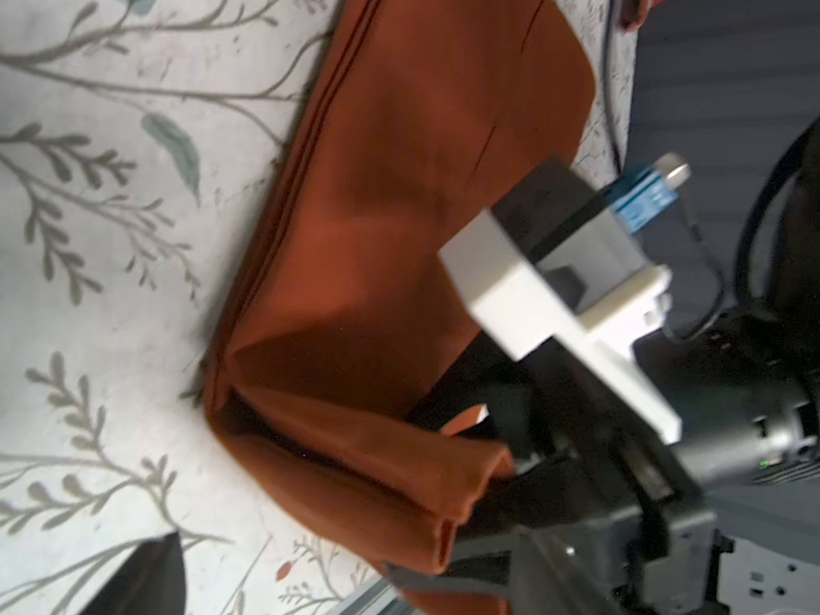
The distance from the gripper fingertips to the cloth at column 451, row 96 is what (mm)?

214 millimeters.

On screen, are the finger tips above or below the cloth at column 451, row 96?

Below.

